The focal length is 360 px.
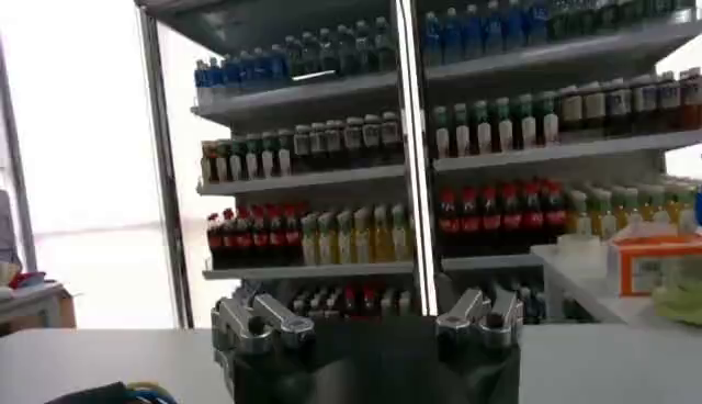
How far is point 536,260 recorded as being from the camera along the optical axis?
47.46 inches

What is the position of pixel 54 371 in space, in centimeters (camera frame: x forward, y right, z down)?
(58.3, -48.8, 26.3)

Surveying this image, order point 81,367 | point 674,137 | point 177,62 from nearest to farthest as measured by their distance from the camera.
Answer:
point 81,367
point 674,137
point 177,62

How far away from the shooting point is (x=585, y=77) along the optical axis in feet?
4.772

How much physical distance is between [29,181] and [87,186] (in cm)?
51.4

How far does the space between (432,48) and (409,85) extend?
0.802 ft

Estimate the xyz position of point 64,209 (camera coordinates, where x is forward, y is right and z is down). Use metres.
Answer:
(2.521, -2.043, 0.001)

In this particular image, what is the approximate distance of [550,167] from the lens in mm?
1520

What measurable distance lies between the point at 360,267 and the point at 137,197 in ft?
5.874

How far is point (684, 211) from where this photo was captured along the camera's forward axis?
1128mm

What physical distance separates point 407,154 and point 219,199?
1.435 meters

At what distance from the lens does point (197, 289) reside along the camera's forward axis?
2.307 metres

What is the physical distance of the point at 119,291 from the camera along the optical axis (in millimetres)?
2472

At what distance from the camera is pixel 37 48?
2.450 m

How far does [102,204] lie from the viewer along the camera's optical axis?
2.442 metres

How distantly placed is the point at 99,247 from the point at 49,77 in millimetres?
1202

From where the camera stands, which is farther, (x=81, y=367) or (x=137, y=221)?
(x=137, y=221)

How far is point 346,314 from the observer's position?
55.37 inches

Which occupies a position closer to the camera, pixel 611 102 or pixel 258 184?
pixel 611 102

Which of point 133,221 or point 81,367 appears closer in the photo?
point 81,367

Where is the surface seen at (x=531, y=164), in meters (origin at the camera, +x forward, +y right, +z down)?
(1.526, 0.743, -0.189)

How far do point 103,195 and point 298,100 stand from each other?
1.802 m

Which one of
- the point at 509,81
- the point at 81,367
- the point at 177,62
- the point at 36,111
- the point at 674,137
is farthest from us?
the point at 36,111
